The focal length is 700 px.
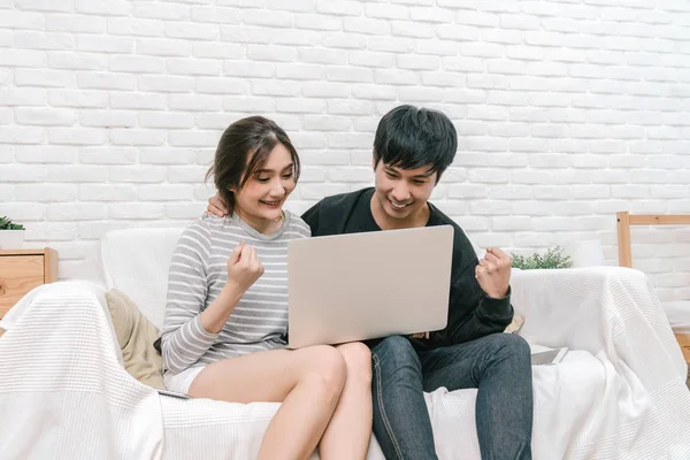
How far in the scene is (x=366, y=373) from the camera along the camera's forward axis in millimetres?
1354

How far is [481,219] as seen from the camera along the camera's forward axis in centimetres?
273

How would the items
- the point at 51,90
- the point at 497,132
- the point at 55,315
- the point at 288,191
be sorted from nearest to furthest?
the point at 55,315 → the point at 288,191 → the point at 51,90 → the point at 497,132

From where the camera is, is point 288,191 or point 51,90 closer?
point 288,191

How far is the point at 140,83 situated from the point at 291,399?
4.88 feet

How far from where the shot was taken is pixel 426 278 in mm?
1410

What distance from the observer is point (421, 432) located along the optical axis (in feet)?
4.24

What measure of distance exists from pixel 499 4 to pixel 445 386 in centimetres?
177

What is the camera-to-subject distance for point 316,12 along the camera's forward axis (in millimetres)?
2543

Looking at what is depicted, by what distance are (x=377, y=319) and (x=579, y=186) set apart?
1707 mm

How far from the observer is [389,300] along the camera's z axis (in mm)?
1401

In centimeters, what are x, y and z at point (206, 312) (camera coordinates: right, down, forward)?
(-27, 16, 134)

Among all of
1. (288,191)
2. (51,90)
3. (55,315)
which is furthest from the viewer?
(51,90)

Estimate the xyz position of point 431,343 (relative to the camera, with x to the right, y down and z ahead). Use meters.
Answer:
(0.21, 0.27, 1.67)

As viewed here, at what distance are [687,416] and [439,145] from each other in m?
0.83

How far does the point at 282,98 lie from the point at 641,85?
1514mm

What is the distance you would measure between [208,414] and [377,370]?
34 cm

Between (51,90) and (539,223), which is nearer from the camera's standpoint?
(51,90)

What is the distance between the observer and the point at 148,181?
7.82ft

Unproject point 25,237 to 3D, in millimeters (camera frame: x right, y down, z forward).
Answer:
(-1041, 24, 2291)

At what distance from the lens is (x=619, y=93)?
2889 mm

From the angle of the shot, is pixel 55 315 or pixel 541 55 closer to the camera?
pixel 55 315

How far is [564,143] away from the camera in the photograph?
2.82 meters
